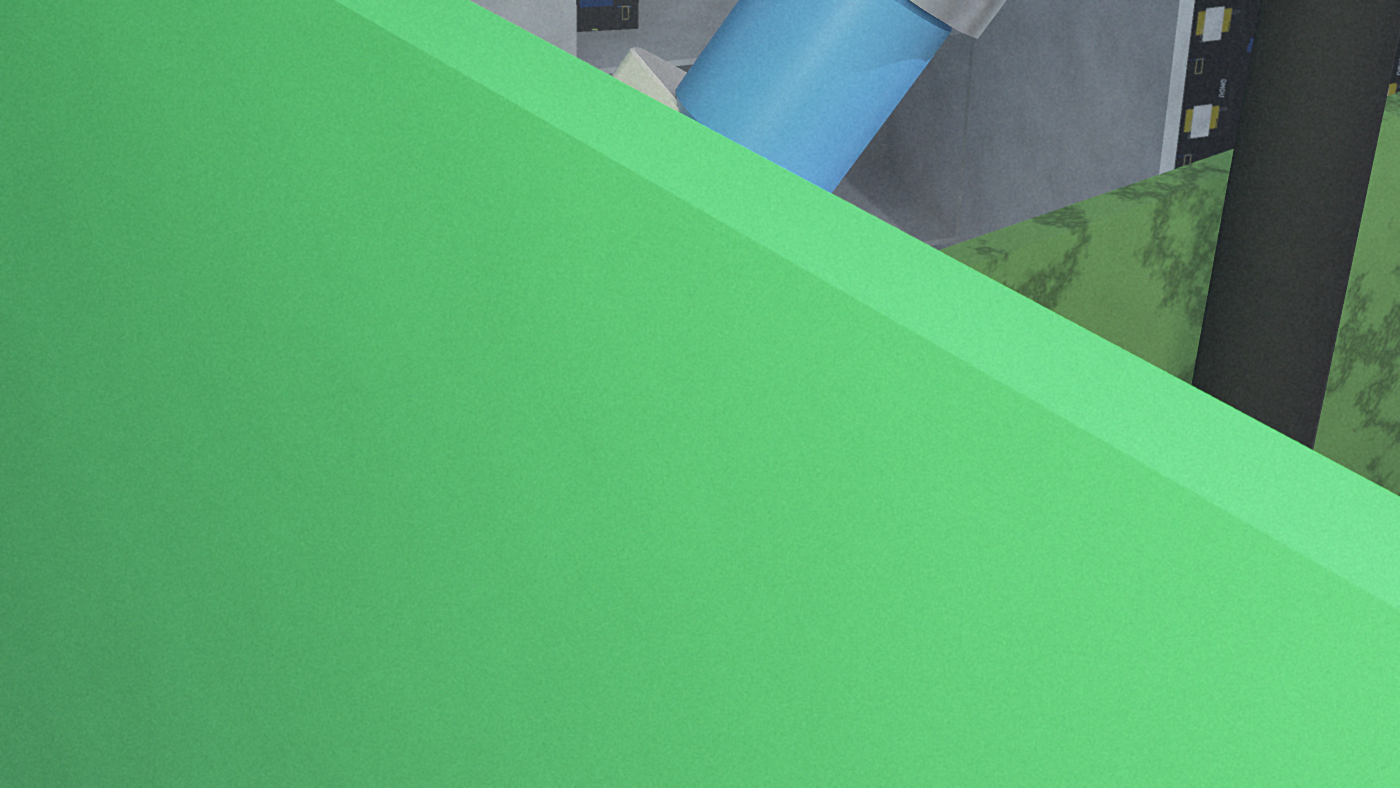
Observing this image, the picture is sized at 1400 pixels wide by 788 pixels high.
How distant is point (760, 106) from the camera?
67.6cm

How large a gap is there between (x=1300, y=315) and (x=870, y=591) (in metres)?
0.668

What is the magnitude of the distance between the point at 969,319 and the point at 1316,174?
2.159 ft

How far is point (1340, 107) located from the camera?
0.955m

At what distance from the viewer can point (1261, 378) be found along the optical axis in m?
1.012

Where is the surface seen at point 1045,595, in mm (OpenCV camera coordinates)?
(47, 27, 336)

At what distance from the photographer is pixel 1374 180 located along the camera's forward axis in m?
1.267

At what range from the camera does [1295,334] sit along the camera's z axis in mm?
1002

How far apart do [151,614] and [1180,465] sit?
373 millimetres

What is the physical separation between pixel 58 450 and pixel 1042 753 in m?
0.370

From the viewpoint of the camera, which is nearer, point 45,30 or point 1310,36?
point 45,30

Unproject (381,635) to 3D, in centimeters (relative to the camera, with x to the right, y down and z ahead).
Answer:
(-6.6, 5.0, 51.6)

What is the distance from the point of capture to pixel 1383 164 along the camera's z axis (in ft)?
4.155

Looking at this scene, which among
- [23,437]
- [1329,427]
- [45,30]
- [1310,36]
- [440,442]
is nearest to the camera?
[440,442]

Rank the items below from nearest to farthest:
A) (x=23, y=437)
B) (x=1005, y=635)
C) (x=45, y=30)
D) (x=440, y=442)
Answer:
(x=1005, y=635) → (x=440, y=442) → (x=45, y=30) → (x=23, y=437)

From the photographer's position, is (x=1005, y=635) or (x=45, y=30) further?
(x=45, y=30)

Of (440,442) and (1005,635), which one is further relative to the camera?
(440,442)

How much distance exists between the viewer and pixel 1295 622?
29.9 centimetres

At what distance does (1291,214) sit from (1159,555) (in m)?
0.691

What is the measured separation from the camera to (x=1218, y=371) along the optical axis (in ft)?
3.352

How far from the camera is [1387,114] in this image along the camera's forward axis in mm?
1258

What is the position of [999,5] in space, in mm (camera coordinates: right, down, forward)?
(82, -106, 679)

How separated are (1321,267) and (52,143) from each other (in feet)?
1.864
